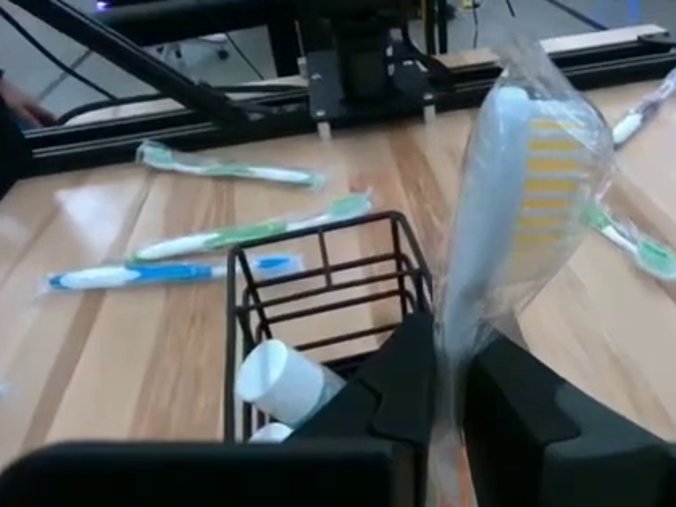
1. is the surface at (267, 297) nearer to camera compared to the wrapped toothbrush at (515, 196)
no
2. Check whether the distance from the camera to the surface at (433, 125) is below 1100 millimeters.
yes
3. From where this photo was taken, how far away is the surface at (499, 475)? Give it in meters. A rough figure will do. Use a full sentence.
From where the picture was taken, the surface at (499, 475) is about 0.07 meters away.
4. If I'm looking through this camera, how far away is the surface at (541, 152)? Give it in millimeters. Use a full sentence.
Seen from the camera, the surface at (541, 152) lies at a depth of 69 millimeters.
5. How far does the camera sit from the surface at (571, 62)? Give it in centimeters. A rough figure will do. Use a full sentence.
The surface at (571, 62) sits 56 centimeters from the camera.
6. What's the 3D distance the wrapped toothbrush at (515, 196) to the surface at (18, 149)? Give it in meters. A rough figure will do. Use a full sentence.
The surface at (18, 149) lies at a distance from the wrapped toothbrush at (515, 196) of about 0.58 meters.
